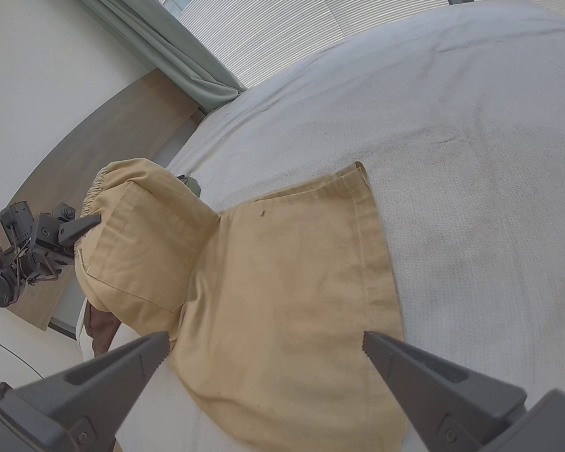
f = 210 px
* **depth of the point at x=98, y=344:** 12.9 inches
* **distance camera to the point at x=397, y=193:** 7.4 inches
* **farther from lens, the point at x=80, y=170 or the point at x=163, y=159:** the point at x=163, y=159
